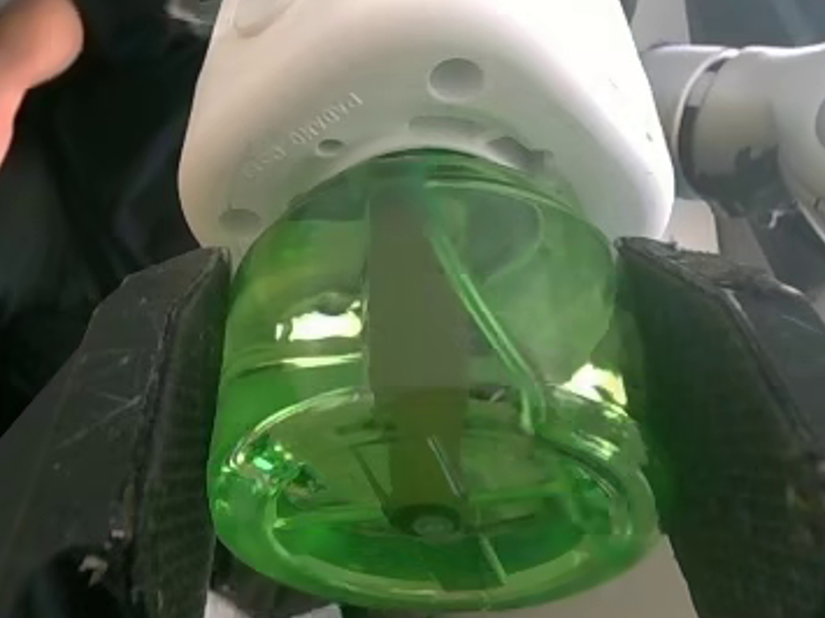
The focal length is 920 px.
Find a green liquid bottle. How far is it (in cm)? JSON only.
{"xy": [428, 449], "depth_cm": 8.3}
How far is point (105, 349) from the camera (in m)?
0.077
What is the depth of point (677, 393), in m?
0.083
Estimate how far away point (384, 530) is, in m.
0.092
